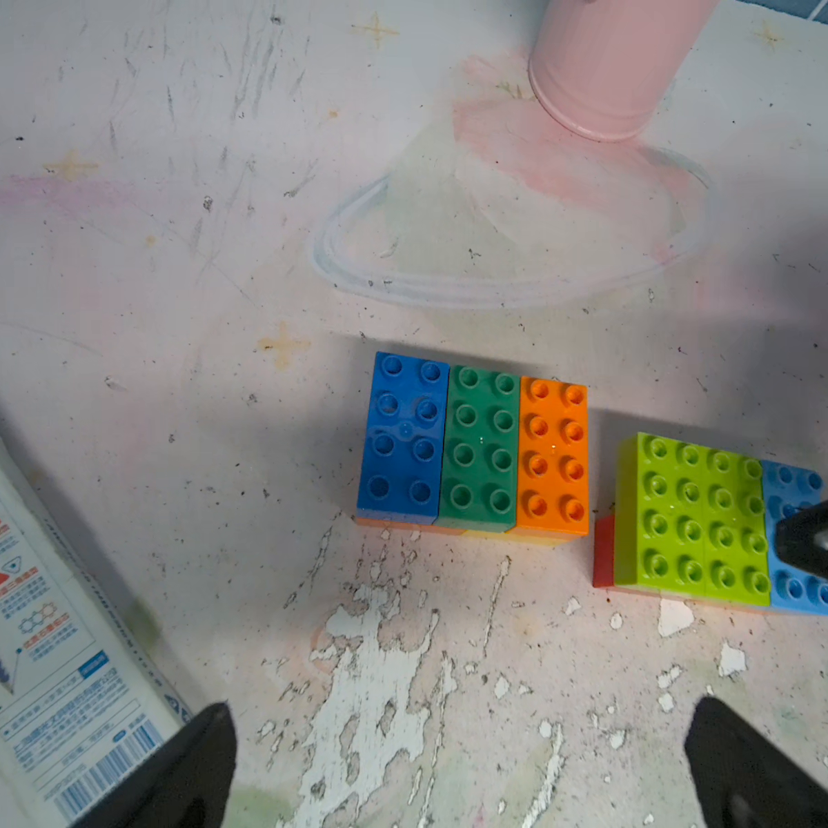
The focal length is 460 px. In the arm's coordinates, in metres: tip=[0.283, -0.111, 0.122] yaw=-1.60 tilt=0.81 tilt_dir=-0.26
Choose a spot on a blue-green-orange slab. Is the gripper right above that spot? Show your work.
Blue-green-orange slab: pixel (475, 447)
Where the gripper would land: (401, 653)
Error right in the image ≈ 0.024 m
Error up in the image ≈ 0.077 m
Image right, in the arm's axes = (cos(yaw), sin(yaw)) = (cos(-1.60), sin(-1.60)) = (-0.029, -1.000)
Image up, in the arm's axes = (-sin(yaw), cos(yaw)) = (1.000, -0.029)
Move = error right × image right + error up × image up = 0.024 × (-0.029, -1.000) + 0.077 × (1.000, -0.029) = (0.076, -0.026) m
New position = tip + move = (0.283, -0.111) + (0.076, -0.026) = (0.359, -0.137) m
Length of the move = √(0.076² + (-0.026)²) = 0.080 m
Lined up (within 0.02 m)? 0.080 ≥ 0.02, so no
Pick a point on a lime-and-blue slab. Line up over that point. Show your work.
Lime-and-blue slab: pixel (696, 524)
Where the gripper would land: (401, 653)
Error right in the image ≈ 0.121 m
Error up in the image ≈ 0.049 m
Image right, in the arm's axes = (cos(yaw), sin(yaw)) = (cos(-1.60), sin(-1.60)) = (-0.029, -1.000)
Image up, in the arm's axes = (-sin(yaw), cos(yaw)) = (1.000, -0.029)
Move = error right × image right + error up × image up = 0.121 × (-0.029, -1.000) + 0.049 × (1.000, -0.029) = (0.045, -0.122) m
New position = tip + move = (0.283, -0.111) + (0.045, -0.122) = (0.328, -0.233) m
Length of the move = √(0.045² + (-0.122)²) = 0.130 m
Already lined up (within 0.02 m)? 0.130 ≥ 0.02, so no
